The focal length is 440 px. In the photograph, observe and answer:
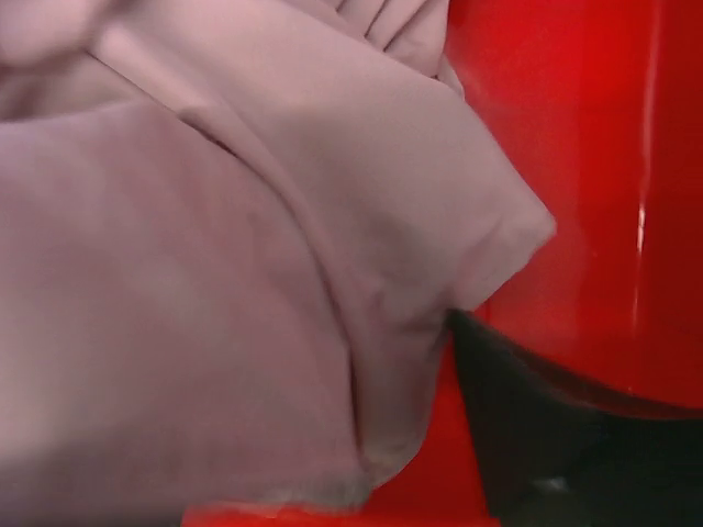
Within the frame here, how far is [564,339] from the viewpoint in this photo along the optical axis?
0.608 ft

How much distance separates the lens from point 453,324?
14.3 cm

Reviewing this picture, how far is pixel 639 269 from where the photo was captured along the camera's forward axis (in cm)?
18.4

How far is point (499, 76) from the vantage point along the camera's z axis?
0.603 ft

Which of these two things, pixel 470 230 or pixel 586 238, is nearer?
pixel 470 230

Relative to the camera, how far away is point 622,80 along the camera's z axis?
18.1cm

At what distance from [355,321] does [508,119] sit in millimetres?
119

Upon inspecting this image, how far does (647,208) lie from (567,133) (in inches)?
1.85

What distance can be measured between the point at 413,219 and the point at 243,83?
6.2 centimetres

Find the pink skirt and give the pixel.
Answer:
[221, 276]

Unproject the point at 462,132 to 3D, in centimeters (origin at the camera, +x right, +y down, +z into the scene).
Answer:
(3.4, -4.2, 13.6)

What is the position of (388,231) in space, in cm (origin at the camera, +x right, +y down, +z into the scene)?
(1.1, -1.1, 13.2)

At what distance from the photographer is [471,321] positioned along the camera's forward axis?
13.1 cm

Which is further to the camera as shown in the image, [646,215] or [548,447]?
[646,215]

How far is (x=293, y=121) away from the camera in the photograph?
0.122 m

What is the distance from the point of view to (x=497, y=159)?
0.140 metres

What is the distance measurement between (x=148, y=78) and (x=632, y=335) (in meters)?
0.204

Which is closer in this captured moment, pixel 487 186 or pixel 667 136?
pixel 487 186
